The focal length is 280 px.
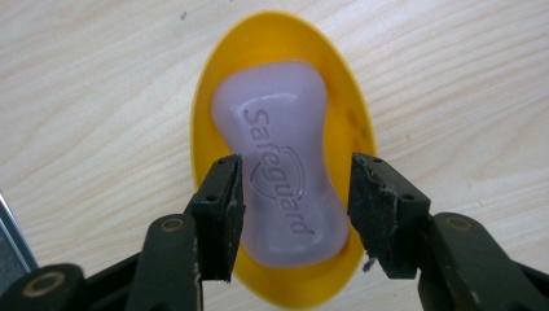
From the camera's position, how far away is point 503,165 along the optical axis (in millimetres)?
169

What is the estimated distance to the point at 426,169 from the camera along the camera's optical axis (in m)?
0.170

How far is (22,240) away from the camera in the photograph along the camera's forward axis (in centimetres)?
18.3

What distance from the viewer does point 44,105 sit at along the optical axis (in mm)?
169

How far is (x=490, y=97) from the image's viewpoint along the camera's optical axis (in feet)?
0.534

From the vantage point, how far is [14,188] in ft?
0.584

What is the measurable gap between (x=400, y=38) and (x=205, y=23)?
11.2cm

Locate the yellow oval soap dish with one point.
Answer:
(207,97)

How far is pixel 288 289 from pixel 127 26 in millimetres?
167

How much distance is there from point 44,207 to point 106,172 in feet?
0.161

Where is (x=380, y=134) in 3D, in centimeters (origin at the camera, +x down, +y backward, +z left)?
(-1.3, -16.8, -6.3)

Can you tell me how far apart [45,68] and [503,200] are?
0.289 m

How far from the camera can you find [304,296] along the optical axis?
12.6cm

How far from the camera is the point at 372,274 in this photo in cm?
18.2

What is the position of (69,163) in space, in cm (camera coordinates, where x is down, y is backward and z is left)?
(0.5, -17.5, 12.9)
